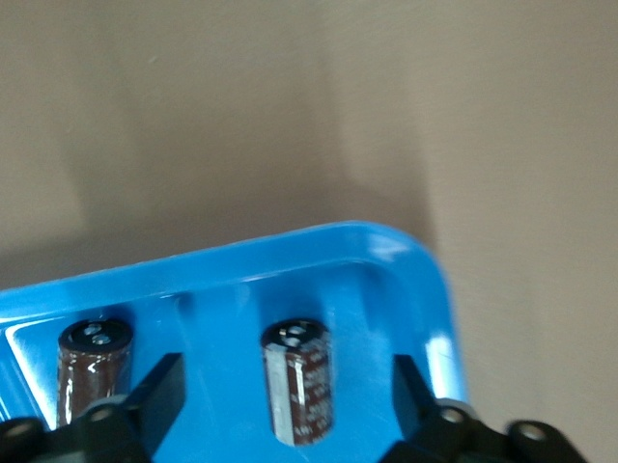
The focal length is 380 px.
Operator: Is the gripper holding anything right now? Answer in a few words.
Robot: No, it's holding nothing.
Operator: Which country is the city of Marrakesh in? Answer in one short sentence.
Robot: Marrakesh is in Morocco.
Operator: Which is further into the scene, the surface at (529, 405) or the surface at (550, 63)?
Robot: The surface at (529, 405)
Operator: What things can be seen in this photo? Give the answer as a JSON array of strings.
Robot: ["blue plastic tray", "brown cylindrical capacitor", "brown cylindrical capacitor", "black gripper fingers", "beige surface"]
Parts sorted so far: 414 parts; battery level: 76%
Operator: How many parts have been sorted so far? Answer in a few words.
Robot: 414 parts
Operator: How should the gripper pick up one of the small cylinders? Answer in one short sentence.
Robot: Grip it gently around its sides so the casing isn't dented.
